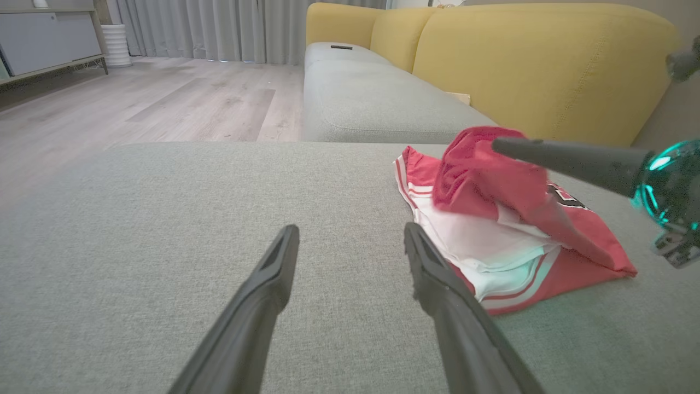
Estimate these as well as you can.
Straight-line distance, the yellow backrest @ column 547, row 66 to the spot at column 248, row 299: 919 mm.
The camera is separated from the yellow backrest @ column 547, row 66 by 686 mm.
How much farther the spot at column 186, row 127 is than the spot at column 471, row 160 from the camera: 1211 mm.
